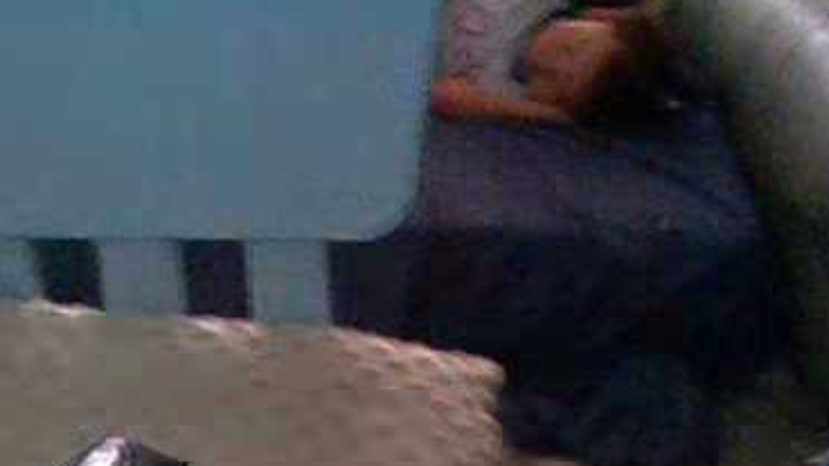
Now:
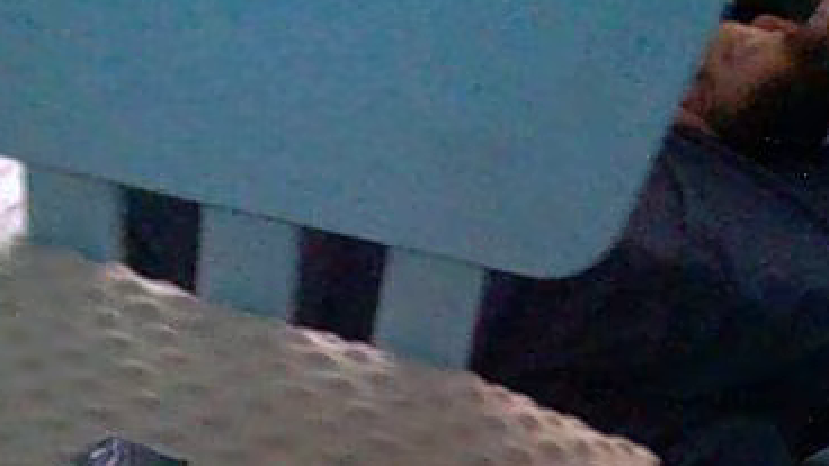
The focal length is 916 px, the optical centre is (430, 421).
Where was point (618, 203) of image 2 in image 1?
[406, 168]
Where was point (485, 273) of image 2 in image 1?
[323, 246]
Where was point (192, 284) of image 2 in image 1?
[100, 302]
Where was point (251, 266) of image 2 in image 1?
[143, 280]
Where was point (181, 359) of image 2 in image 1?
[97, 355]
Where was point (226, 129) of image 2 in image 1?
[98, 176]
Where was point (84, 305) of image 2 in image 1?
[18, 335]
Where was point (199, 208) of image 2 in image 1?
[93, 243]
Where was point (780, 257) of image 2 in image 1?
[638, 209]
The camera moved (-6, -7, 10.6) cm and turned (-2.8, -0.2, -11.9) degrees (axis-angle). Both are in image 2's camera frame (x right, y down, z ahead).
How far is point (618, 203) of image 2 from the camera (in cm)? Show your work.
In image 1: (406, 168)
Lens distortion: small
With the camera's turn undone = (406, 168) rotated by (2.8, 0.2, 11.9) degrees = (467, 120)
Shift in x = 467 - 618 = -151 px
Pixels from centre = 467 - 430 = 37 px
Depth = (focal length · move right - pixels from centre · move ahead) / shift = (916 · (-6) - 37 · 10.6) / (-151) = (-5496 - 392.2) / (-151) = -5888.2 / (-151) = 39.0 cm
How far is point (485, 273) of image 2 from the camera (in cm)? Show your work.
In image 1: (323, 246)
Lens distortion: small
With the camera's turn undone = (323, 246) rotated by (2.8, 0.2, 11.9) degrees = (369, 181)
Shift in x = 369 - 485 = -116 px
Pixels from centre = 369 - 430 = -61 px
Depth = (focal length · move right - pixels from centre · move ahead) / shift = (916 · (-6) - (-61) · 10.6) / (-116) = (-5496 - (-646.6)) / (-116) = -4849.4 / (-116) = 41.8 cm
